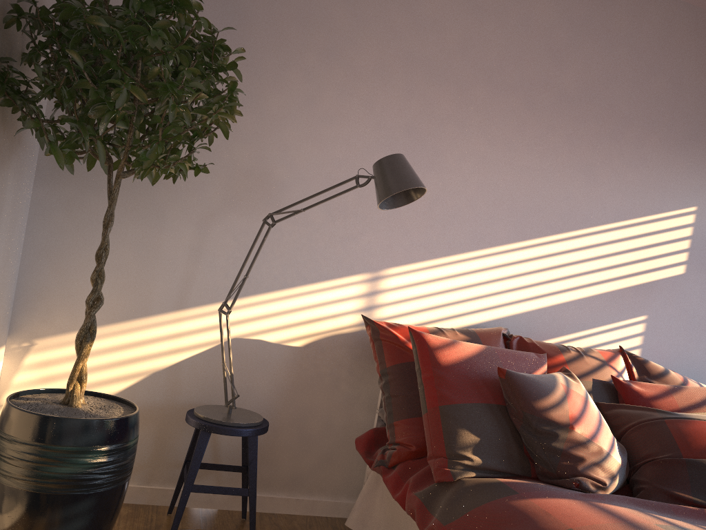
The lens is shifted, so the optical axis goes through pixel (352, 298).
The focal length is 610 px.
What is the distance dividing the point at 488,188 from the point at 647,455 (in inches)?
55.7

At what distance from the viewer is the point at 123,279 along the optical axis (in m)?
2.59

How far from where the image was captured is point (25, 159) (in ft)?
7.55

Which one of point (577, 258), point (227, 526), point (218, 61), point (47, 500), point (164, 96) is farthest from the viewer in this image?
point (577, 258)

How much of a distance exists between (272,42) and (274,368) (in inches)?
57.2

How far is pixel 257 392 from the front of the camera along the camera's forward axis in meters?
2.78

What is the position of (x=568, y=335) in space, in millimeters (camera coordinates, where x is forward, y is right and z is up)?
(3209, 1132, -191)

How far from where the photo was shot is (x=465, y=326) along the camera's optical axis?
9.99ft

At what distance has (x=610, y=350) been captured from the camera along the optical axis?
10.0 feet

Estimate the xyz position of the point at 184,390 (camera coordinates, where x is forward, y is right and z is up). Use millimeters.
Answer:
(2692, -743, -404)

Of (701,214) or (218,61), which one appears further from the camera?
(701,214)

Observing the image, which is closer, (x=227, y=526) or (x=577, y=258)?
(x=227, y=526)

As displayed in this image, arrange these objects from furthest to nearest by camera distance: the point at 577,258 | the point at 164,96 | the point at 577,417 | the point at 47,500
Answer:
1. the point at 577,258
2. the point at 577,417
3. the point at 47,500
4. the point at 164,96

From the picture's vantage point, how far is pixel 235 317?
8.97 ft

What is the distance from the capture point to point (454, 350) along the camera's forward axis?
2.41 m

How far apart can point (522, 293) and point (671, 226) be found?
984mm

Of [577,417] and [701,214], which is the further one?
[701,214]

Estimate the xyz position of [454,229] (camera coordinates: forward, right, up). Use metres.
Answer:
(3.00, 0.50, 0.34)

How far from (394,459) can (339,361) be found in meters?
0.61

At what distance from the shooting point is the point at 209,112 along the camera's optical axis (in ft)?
6.27

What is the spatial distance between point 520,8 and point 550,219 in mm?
1047

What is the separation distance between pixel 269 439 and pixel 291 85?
1.61 metres

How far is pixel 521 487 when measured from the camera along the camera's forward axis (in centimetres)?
205
